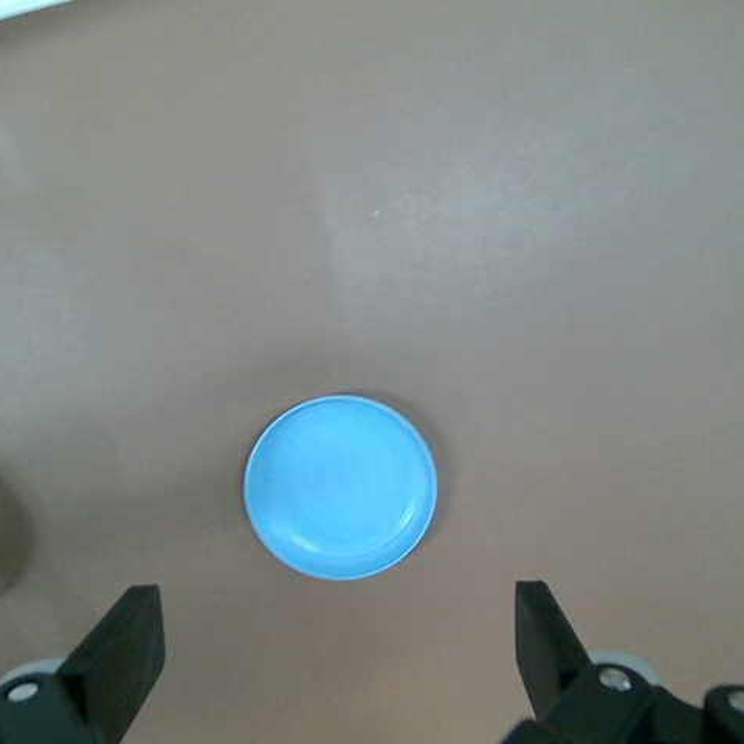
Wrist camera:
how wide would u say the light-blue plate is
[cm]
19.9 centimetres
